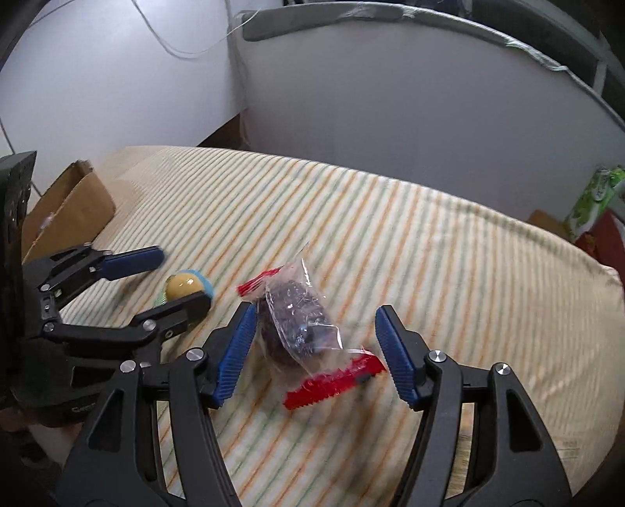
**Question:** What's the range from the camera to the point at (197, 112) (inches)? Return JSON.
**Answer:** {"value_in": 19.5}

**Question:** the point at (251, 278) vs the point at (341, 69), which is further away
Return JSON.
**Answer:** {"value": "point at (341, 69)"}

**Question:** Distance from camera to the point at (291, 411): does it exceed 2.1 inches? Return JSON.
**Answer:** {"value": true}

**Question:** The point at (247, 259) further away than the point at (308, 370)? Return JSON.
**Answer:** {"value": true}

**Question:** Say the depth of the point at (311, 357). Answer in inches. Return JSON.
**Answer:** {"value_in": 4.0}

**Question:** How far apart are the point at (247, 259) and the point at (308, 370) in real space, point to point (inches)? Return JSON.
**Answer:** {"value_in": 3.4}

